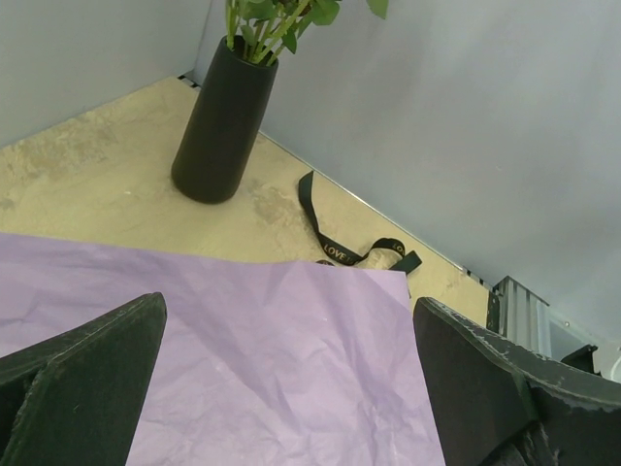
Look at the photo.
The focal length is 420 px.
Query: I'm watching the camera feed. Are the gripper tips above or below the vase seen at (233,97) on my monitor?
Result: below
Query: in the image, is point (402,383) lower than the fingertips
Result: yes
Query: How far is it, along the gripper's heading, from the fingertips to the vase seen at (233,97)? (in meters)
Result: 0.364 meters
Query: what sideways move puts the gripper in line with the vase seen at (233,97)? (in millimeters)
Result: 81 millimeters to the left
